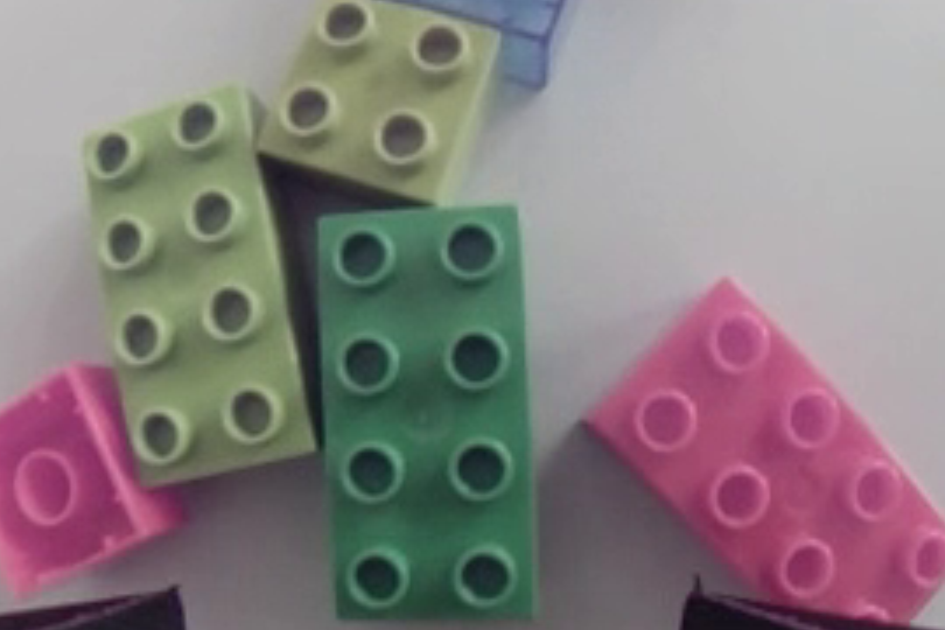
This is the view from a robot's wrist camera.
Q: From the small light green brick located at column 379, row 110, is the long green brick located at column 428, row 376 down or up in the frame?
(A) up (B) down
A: B
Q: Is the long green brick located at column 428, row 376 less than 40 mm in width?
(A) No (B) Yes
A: B
